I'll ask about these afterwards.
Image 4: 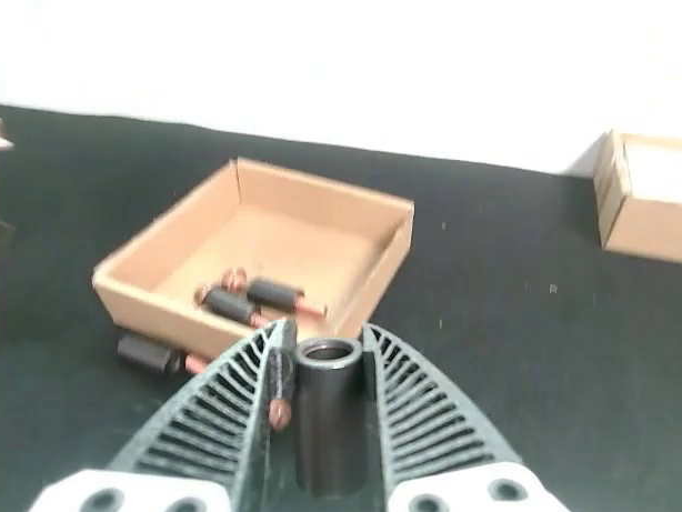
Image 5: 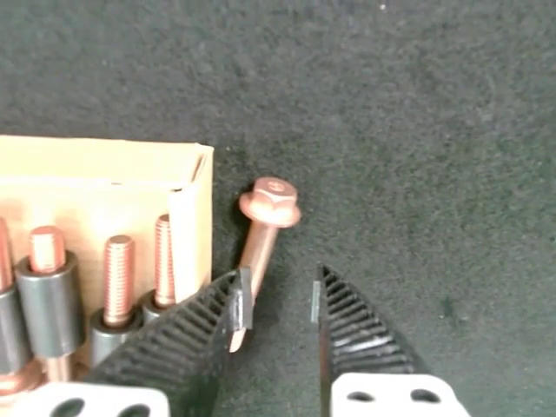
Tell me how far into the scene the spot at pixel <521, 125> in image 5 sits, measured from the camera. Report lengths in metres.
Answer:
0.142 meters
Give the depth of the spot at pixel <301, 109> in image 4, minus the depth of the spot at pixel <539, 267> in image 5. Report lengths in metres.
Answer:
0.356 meters
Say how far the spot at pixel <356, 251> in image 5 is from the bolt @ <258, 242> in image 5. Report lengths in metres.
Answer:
0.043 meters
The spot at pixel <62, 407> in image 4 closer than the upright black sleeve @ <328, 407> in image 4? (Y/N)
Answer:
N
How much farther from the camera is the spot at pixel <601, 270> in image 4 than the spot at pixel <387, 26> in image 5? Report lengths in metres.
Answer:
0.259 meters
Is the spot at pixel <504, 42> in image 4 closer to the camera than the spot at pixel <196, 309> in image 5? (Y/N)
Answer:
N
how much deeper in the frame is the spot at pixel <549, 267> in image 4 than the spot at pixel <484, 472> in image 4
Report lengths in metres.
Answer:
0.307 meters
